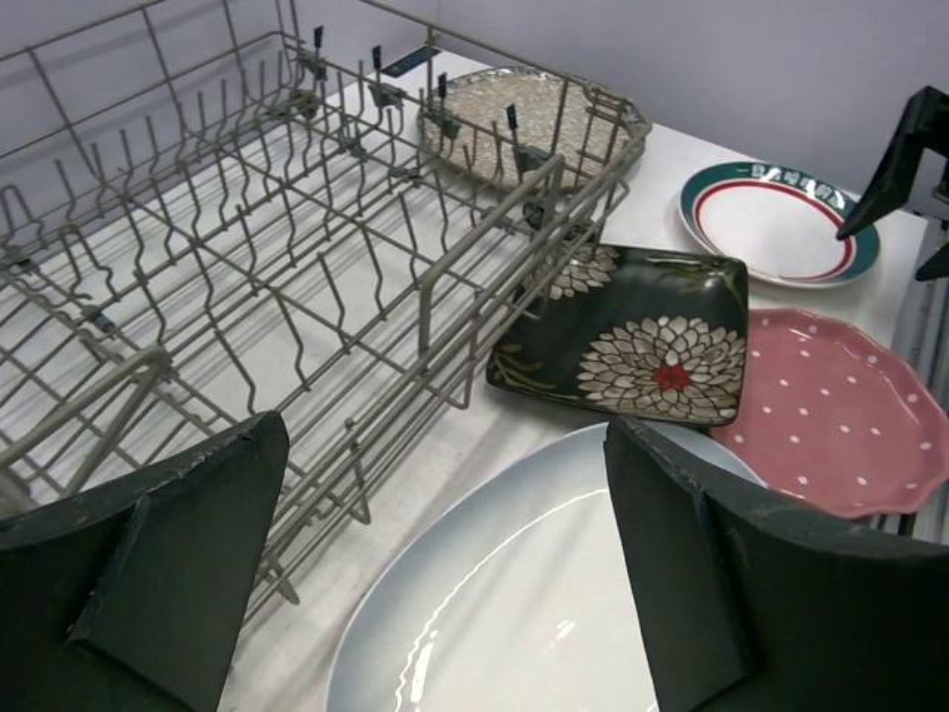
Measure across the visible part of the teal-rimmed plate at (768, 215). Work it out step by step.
Physical size ≈ 19.7 cm
Edge pixels: (679, 200), (878, 250)
Apparent size = √((878 − 679)² + (250 − 200)²) = 205 px
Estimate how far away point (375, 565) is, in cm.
38.8
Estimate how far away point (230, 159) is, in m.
0.64
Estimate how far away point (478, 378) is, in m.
0.49
